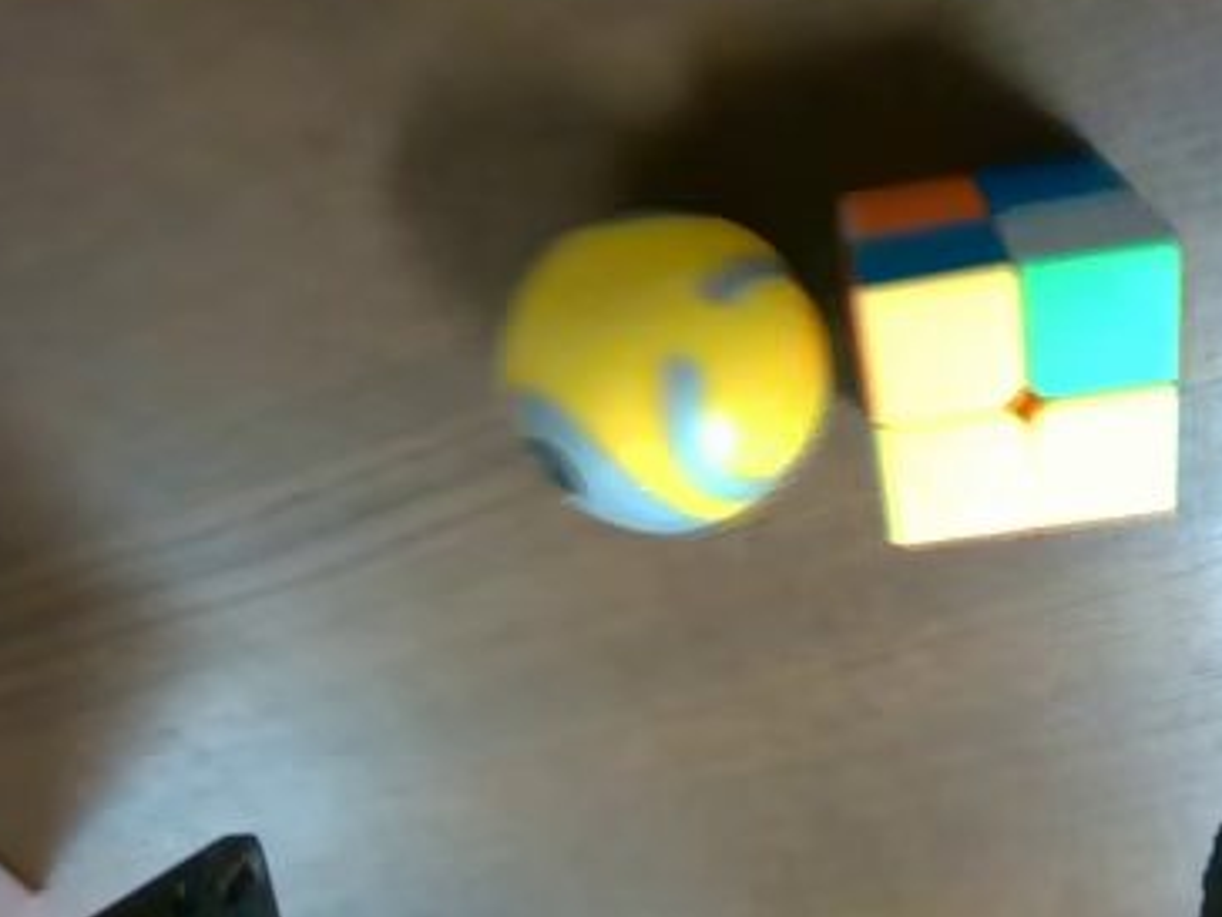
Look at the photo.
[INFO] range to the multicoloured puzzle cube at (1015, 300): 165 millimetres
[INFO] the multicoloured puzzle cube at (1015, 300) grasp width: 48 millimetres
